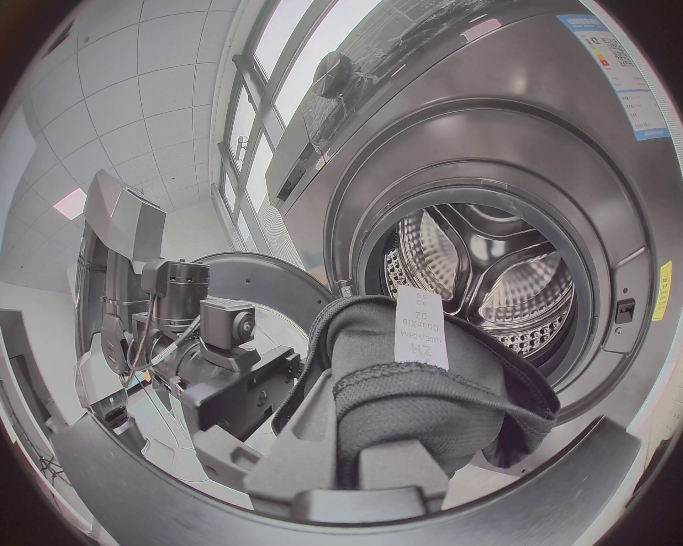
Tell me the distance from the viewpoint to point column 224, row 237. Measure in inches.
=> 136.5 inches
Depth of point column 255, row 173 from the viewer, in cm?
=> 192.2 centimetres
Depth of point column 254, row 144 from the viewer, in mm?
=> 1621 millimetres
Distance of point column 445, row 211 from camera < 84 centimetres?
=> yes
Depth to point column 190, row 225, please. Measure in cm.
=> 311.0 centimetres
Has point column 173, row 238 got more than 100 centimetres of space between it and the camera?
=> yes
